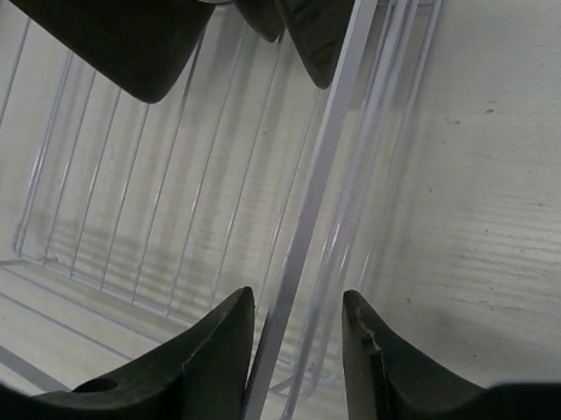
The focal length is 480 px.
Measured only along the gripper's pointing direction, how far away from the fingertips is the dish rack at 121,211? 145mm or so.
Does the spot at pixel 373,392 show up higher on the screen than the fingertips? No.
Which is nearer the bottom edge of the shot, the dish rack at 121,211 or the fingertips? The fingertips are nearer the bottom of the shot than the dish rack at 121,211.
